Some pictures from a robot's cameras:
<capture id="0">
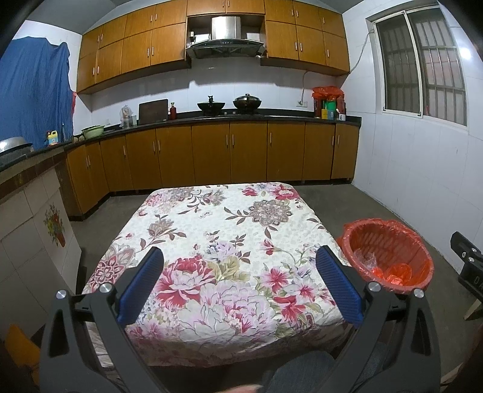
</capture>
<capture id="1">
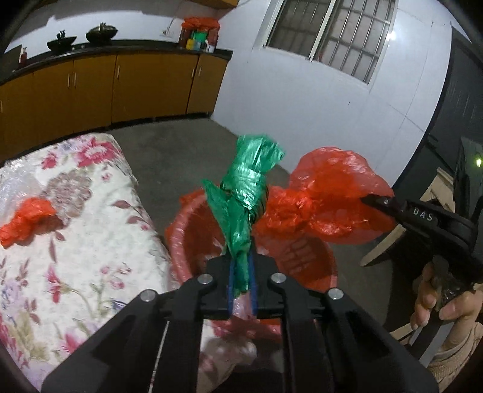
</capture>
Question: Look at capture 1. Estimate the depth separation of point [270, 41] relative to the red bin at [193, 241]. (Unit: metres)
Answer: 1.10m

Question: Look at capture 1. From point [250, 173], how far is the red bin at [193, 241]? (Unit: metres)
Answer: 0.19m

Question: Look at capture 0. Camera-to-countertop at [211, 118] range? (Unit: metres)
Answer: 1.67m

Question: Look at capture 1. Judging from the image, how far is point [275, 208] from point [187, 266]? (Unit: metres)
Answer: 0.13m

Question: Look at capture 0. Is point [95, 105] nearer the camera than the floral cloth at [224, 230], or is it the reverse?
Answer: The floral cloth at [224, 230]

